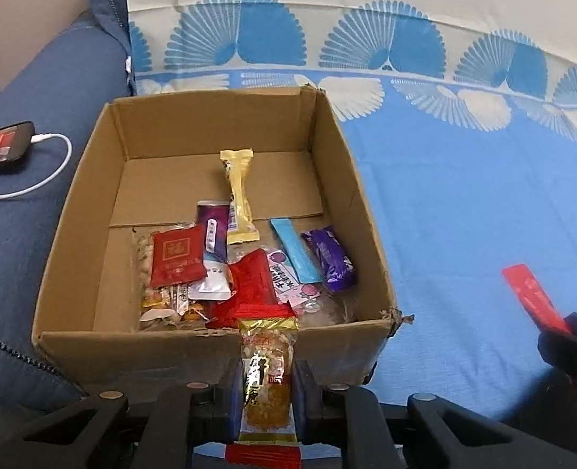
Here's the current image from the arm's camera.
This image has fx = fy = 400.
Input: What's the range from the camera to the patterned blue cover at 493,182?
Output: Around 57.5 cm.
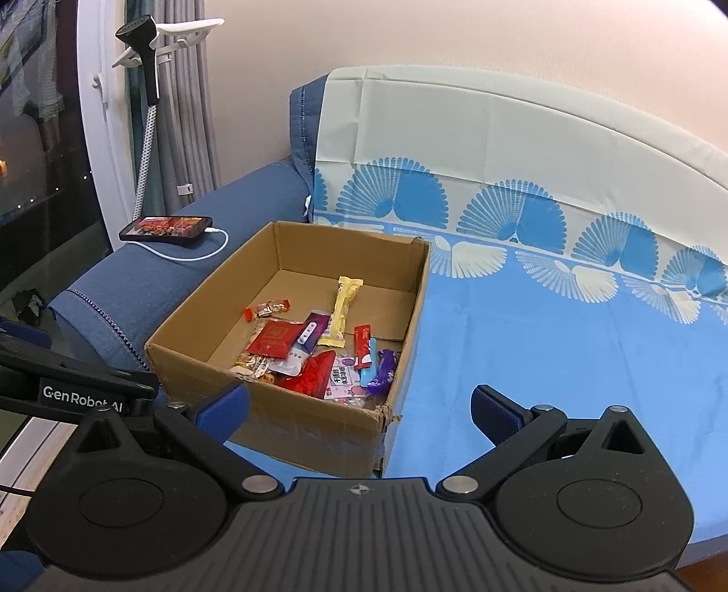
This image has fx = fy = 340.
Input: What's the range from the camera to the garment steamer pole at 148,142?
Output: Around 67.6 cm.
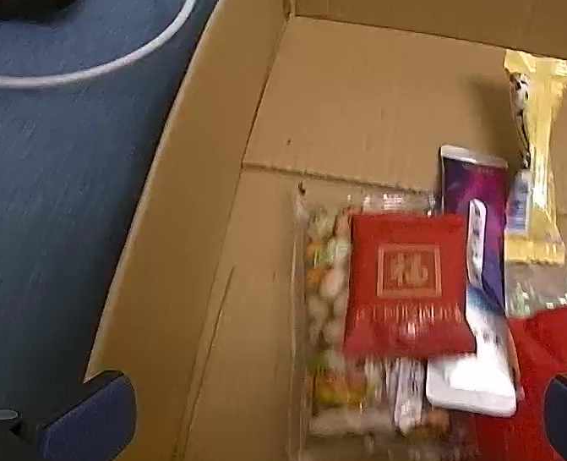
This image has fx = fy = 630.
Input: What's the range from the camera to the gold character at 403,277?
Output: Around 27.2 cm.
